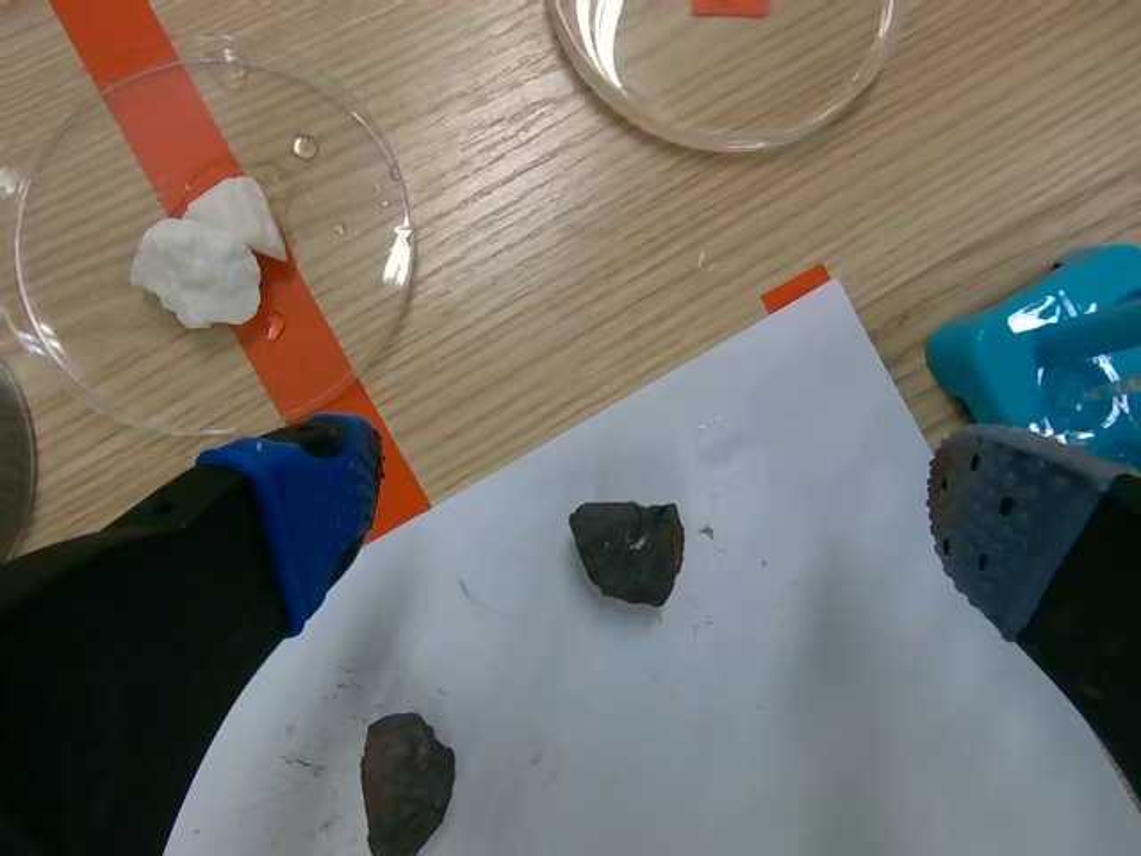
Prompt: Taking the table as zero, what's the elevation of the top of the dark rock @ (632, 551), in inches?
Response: It reaches 0.7 inches.

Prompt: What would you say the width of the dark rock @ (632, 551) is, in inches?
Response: The dark rock @ (632, 551): about 0.9 inches.

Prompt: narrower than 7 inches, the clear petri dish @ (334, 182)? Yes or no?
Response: Yes

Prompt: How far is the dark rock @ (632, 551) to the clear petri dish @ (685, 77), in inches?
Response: About 4.7 inches, straight-line.

